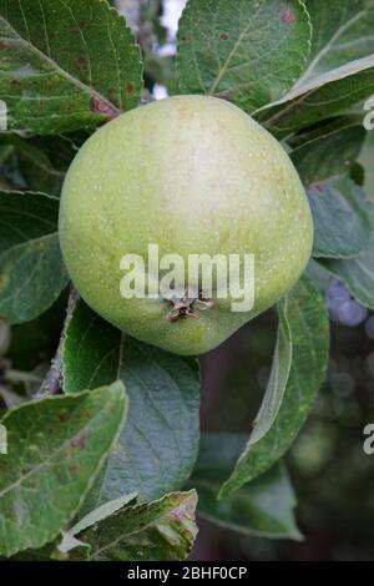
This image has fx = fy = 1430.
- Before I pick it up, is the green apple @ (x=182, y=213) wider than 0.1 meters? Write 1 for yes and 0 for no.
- 0
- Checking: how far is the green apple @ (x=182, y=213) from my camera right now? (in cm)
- ~38.4 centimeters
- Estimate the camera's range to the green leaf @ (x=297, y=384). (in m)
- ~0.506 meters
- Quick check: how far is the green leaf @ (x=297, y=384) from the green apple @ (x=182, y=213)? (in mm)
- ~140 millimeters
